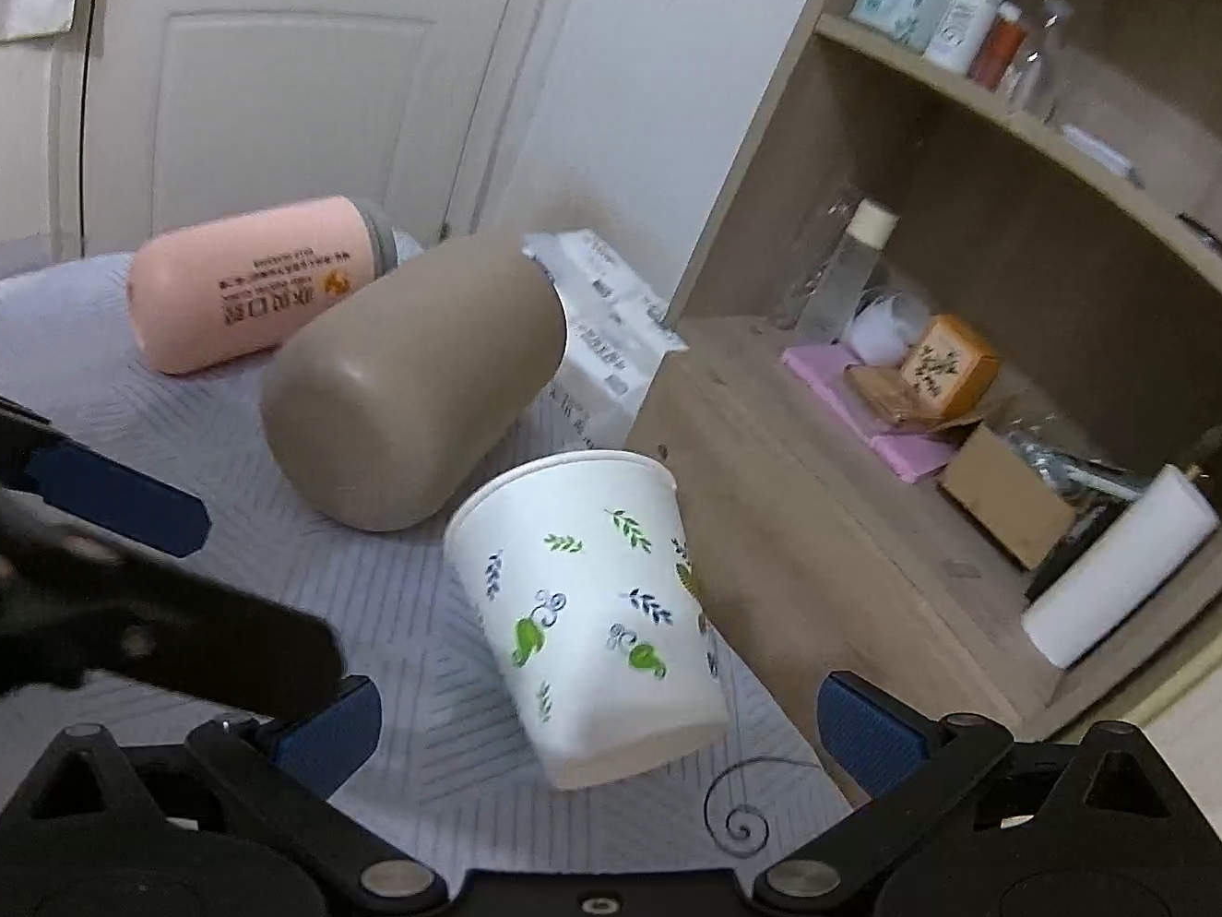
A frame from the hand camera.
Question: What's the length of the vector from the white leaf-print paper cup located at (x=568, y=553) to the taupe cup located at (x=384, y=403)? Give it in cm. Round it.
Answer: 7cm

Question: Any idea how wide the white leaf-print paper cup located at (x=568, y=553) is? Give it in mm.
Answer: 58mm

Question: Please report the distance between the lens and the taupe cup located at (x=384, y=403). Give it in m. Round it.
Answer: 0.18m

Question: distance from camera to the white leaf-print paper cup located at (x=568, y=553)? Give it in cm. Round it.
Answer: 18cm

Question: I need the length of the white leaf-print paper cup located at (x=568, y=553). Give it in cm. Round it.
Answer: 9cm

